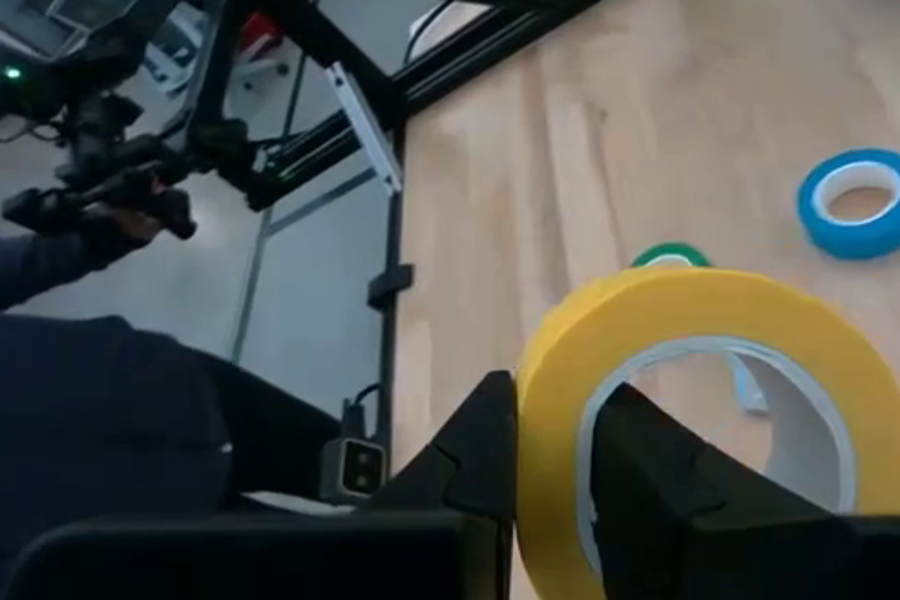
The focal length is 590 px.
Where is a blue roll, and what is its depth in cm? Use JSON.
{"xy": [862, 168], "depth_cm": 34.6}
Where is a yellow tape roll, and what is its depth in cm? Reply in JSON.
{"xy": [656, 305], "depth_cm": 9.2}
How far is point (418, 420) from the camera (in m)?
0.499
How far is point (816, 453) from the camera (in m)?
0.096
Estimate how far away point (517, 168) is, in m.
0.558
